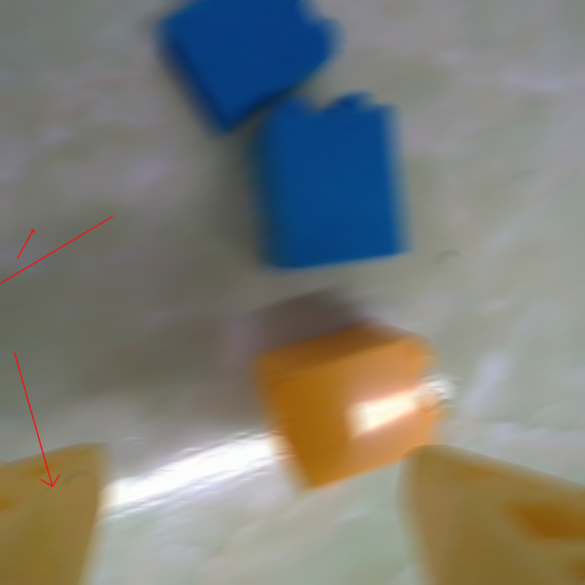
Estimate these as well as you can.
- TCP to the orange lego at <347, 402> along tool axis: 2.6cm
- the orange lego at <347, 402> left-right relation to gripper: Right
